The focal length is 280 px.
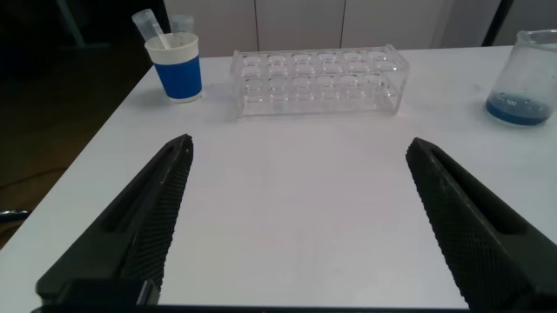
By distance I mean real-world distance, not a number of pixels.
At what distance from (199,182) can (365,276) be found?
0.196 meters

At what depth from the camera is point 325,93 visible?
0.398 m

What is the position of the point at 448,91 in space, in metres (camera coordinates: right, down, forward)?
(0.284, -0.104, 0.454)

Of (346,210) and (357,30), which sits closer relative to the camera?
(346,210)

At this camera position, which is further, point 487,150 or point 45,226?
point 487,150

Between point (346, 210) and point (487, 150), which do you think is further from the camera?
point (487, 150)

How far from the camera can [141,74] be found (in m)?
2.405

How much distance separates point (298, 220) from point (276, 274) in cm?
5.8

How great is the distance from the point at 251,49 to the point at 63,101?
167.2 centimetres

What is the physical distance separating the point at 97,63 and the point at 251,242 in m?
3.018

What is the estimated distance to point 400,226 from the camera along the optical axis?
0.267 metres

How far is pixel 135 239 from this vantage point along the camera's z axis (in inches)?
2.75

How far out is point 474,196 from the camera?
85mm

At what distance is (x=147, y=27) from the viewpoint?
40.6 centimetres

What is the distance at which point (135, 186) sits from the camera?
3.33 inches

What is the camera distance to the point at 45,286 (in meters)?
0.059

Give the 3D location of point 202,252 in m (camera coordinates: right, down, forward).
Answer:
(-0.065, 0.088, 0.255)
